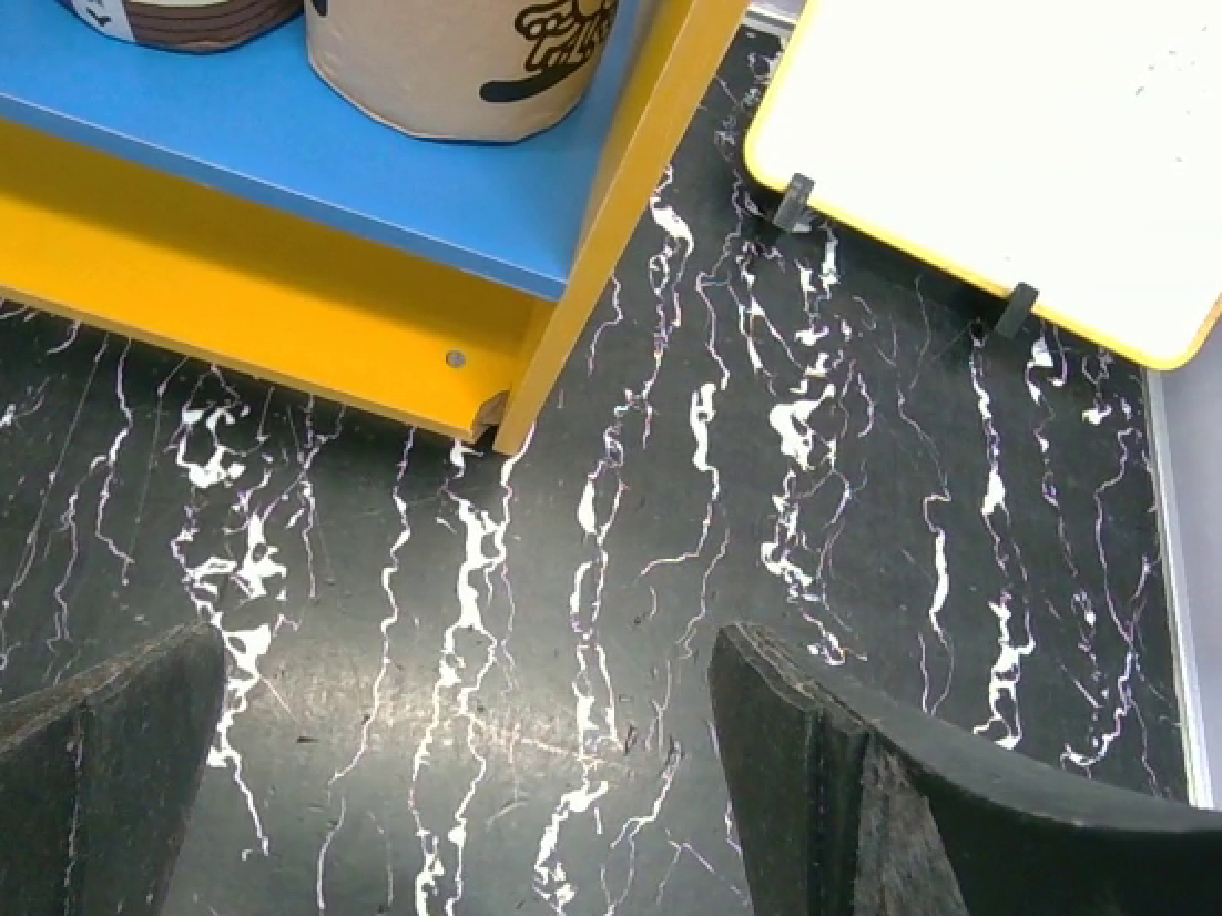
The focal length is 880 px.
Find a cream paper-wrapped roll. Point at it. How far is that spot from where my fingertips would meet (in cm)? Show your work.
Where the fingertips would meet: pixel (466, 639), depth ≈ 14.9 cm
Cream paper-wrapped roll: pixel (440, 67), depth ≈ 27.3 cm
Forward = object depth − fingertip depth = 27.3 − 14.9 = 12.4 cm
Right of the fingertips ≈ -1.5 cm
Down from the fingertips ≈ -16.6 cm
Total distance = √(forward² + right² + down²) = √(12.4² + (-1.5)² + (-16.6)²) = 20.8 cm
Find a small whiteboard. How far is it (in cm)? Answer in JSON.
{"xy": [1023, 143], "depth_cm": 48.4}
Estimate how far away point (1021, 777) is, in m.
0.080
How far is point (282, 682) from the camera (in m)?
0.379
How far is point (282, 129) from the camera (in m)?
0.298
